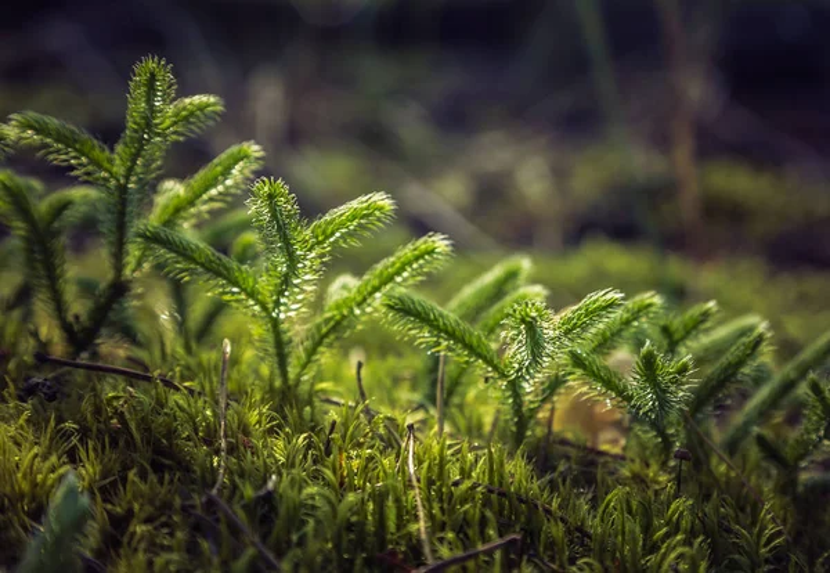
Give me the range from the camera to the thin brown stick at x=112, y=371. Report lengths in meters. I'd say 0.276 m.
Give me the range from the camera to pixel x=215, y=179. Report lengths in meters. I'd say 0.288 m.
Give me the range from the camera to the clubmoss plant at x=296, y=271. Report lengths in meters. I'd say 0.268 m.
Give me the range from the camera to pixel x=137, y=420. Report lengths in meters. I'd say 0.257 m.
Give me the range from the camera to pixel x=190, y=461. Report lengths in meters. I'd say 0.250 m.
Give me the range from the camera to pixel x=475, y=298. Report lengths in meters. I'd say 0.326 m.
